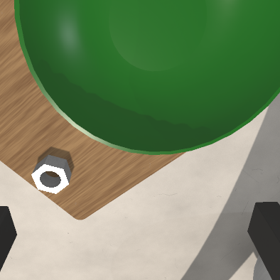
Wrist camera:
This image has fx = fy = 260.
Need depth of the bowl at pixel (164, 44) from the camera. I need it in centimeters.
20.7 cm.
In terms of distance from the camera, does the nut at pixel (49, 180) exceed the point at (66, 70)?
Yes.
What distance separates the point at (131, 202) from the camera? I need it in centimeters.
29.5 cm.
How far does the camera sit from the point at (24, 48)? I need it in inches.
6.2 in.
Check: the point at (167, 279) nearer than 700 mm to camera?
Yes.
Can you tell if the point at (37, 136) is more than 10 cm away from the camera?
Yes.
